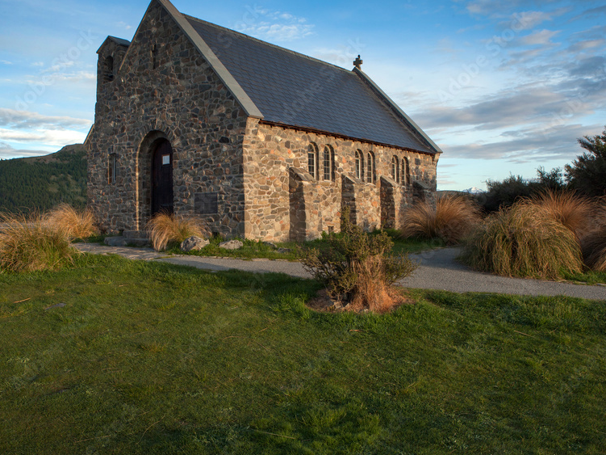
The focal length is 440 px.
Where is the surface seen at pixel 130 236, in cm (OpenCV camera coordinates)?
(-611, 31, 1509)

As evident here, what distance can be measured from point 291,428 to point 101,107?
683 inches

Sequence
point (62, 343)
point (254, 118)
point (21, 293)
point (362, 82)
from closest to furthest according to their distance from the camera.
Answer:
1. point (62, 343)
2. point (21, 293)
3. point (254, 118)
4. point (362, 82)

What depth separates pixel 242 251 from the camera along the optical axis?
11841 mm

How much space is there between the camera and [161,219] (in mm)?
13399

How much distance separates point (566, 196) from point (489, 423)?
10.9 meters

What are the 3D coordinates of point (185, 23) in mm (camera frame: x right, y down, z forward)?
(-4029, -7032, 14619)

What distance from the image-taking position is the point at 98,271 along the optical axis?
860 centimetres

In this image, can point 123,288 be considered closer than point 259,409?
No

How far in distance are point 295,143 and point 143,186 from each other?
6.01m

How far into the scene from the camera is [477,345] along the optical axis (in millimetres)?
5399

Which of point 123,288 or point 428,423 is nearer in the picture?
point 428,423

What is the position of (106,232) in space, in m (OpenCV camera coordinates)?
(-8.09, 0.20, 17.42)

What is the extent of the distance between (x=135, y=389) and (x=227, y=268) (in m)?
5.06

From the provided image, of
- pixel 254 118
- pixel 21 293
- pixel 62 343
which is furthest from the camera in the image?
pixel 254 118

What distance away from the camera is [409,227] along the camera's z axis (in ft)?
51.6

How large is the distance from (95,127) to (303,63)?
9738mm

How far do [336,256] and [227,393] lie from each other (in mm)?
3127

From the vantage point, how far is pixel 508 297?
269 inches

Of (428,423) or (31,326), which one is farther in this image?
(31,326)

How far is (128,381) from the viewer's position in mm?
4241

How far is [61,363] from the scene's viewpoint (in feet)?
15.2

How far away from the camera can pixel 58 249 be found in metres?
8.86
